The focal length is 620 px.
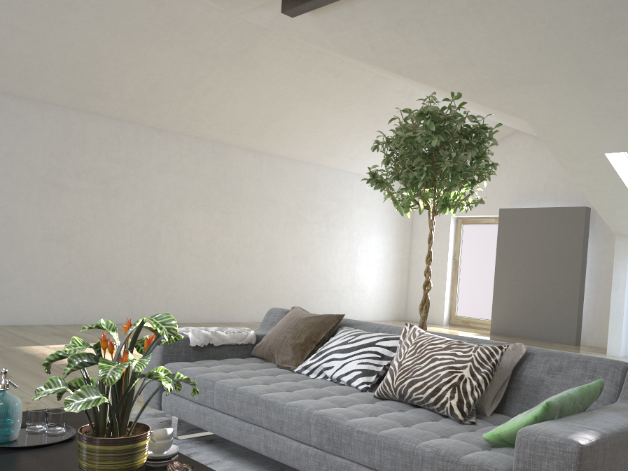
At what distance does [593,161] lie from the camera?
23.4 feet

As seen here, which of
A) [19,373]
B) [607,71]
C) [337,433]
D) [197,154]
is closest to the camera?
[337,433]

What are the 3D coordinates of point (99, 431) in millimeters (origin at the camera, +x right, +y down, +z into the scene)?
(-588, 539, 1725)

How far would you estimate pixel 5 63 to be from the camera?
24.2 feet

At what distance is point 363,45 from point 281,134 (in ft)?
10.8

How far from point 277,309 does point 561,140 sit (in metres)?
4.56

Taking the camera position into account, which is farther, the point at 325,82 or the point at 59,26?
the point at 325,82

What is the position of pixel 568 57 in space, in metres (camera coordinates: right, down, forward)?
(2.37, -1.66, 5.74)

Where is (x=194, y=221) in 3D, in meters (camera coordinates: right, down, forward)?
(-1.77, -0.20, 9.53)

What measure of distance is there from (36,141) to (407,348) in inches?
270

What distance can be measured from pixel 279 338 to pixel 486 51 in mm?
4020

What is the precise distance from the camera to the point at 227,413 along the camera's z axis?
9.37 ft

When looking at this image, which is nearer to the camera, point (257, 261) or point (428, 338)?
point (428, 338)

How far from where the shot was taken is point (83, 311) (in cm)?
846

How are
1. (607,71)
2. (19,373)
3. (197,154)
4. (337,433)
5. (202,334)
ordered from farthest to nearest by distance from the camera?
(197,154) → (607,71) → (19,373) → (202,334) → (337,433)

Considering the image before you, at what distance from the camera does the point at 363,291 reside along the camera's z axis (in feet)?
39.0

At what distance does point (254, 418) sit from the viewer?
2.69 metres

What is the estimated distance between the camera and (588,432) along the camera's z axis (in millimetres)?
1709

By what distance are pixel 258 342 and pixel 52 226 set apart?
541cm

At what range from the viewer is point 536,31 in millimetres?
5608

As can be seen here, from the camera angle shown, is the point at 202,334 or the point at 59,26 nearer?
the point at 202,334

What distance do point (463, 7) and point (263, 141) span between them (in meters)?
4.82

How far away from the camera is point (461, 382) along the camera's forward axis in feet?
7.79
